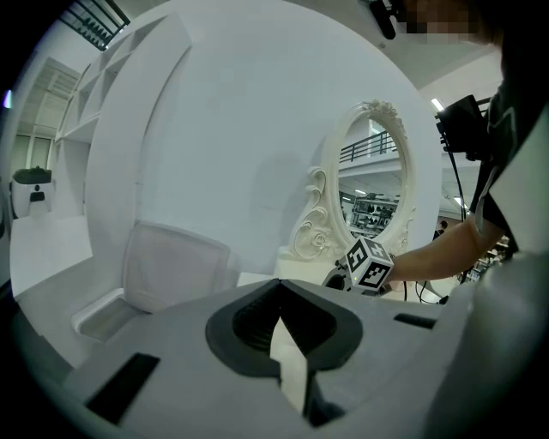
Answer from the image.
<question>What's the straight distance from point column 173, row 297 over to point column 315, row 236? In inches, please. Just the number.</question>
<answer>22.7</answer>
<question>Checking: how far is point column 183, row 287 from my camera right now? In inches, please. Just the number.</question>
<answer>14.9</answer>
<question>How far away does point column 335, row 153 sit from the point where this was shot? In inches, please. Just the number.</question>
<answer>15.5</answer>
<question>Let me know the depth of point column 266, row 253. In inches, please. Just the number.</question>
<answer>20.3</answer>
